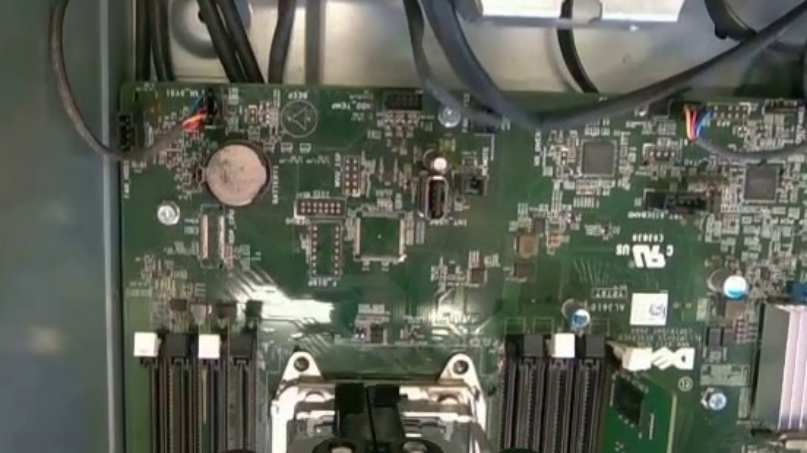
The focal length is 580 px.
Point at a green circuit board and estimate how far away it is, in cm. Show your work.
Location: (396, 241)
Edges: (123, 282), (759, 313)
Apparent span = √((759 − 123)² + (313 − 282)²) = 637 px
Real span ≈ 22.5 cm
Distance = focal length × real span / apparent span = 580 × 22.5 / 637 = 20.5 cm
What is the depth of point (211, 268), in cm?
20.0
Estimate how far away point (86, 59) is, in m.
0.174
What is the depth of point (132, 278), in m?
0.200
